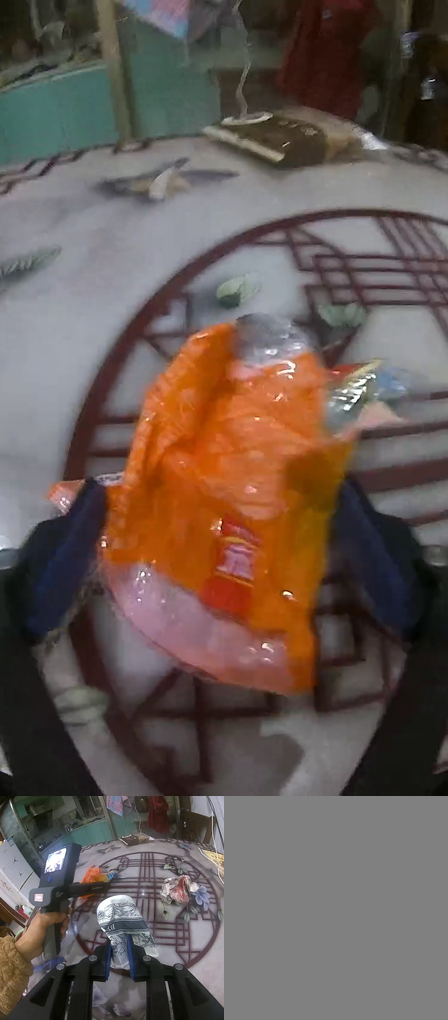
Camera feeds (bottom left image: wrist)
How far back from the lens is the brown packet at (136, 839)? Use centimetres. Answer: The distance between the lens and the brown packet at (136, 839) is 41.7 centimetres.
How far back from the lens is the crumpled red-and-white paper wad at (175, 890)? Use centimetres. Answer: The distance between the lens and the crumpled red-and-white paper wad at (175, 890) is 19.9 centimetres.
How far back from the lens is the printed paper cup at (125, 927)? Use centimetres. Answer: The distance between the lens and the printed paper cup at (125, 927) is 11.3 centimetres.
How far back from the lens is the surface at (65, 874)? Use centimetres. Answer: The distance between the lens and the surface at (65, 874) is 14.5 centimetres.
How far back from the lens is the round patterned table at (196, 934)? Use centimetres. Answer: The distance between the lens and the round patterned table at (196, 934) is 16.1 centimetres.
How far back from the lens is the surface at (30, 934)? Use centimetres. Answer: The distance between the lens and the surface at (30, 934) is 12.7 centimetres.
